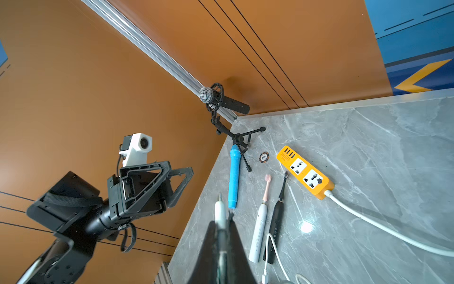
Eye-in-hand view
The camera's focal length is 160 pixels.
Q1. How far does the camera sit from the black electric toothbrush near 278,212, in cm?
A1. 41.5 cm

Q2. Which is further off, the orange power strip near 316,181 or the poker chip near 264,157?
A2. the poker chip

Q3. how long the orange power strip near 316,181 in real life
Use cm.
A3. 15.5 cm

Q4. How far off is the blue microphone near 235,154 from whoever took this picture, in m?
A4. 0.630 m

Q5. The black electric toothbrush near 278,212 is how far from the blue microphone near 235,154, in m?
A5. 0.264 m

